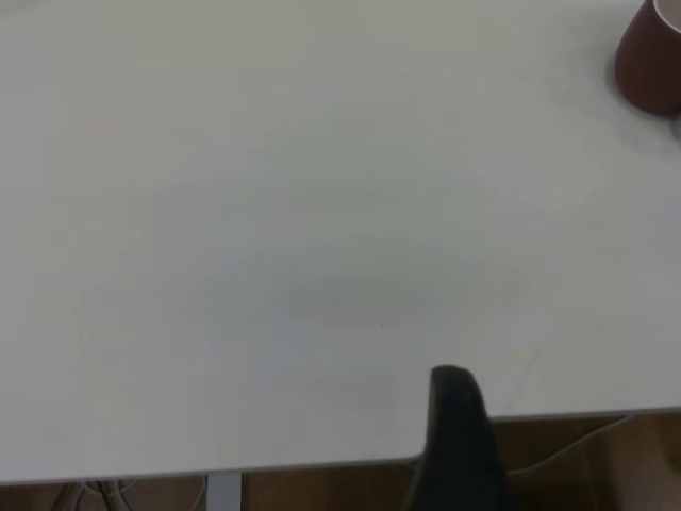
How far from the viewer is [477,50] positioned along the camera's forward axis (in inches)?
23.35

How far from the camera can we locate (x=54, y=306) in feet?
1.622

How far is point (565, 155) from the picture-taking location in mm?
545

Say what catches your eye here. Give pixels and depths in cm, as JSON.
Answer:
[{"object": "red cup", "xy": [649, 64], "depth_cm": 52.4}]

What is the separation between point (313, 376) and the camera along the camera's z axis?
1.537 ft

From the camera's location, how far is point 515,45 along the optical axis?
595mm

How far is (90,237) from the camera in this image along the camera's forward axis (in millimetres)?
518

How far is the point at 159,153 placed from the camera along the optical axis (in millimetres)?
551

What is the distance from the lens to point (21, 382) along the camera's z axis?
47.0 cm

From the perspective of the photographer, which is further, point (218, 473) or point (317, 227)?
point (317, 227)

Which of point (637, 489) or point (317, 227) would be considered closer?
point (317, 227)

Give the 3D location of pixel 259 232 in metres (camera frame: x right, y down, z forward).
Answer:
(-0.071, -0.025, 0.518)

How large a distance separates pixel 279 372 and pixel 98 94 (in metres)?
0.303

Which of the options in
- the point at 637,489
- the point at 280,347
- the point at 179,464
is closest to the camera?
the point at 179,464

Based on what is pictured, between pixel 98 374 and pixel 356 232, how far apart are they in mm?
218

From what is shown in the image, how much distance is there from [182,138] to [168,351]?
0.189 metres

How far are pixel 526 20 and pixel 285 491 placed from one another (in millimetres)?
757

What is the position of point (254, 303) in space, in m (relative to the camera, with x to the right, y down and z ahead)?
(-0.070, 0.031, 0.493)
